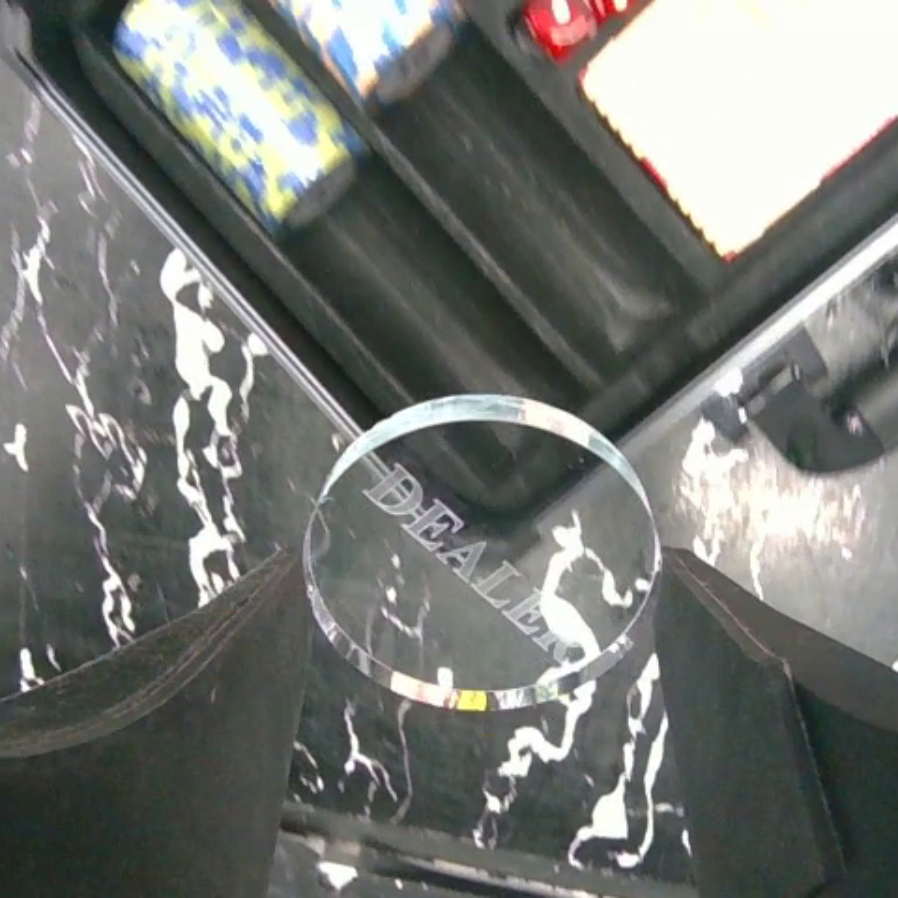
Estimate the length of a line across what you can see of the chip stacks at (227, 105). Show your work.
Actual span ≈ 3.7 cm
Opposite edges: (188, 141), (285, 54)
Span in pixels = √((285 − 188)² + (141 − 54)²) = 130 px
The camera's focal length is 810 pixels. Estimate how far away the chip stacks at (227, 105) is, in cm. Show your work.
Depth = focal length × actual span ÷ span in pixels = 810 × 3.7 ÷ 130 = 23.1 cm
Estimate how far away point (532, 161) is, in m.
0.250
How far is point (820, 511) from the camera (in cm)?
27.6
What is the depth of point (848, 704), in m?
0.074
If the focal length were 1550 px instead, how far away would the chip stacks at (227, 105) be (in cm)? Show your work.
Depth = focal length × actual span ÷ span in pixels = 1550 × 3.7 ÷ 130 = 44.1 cm
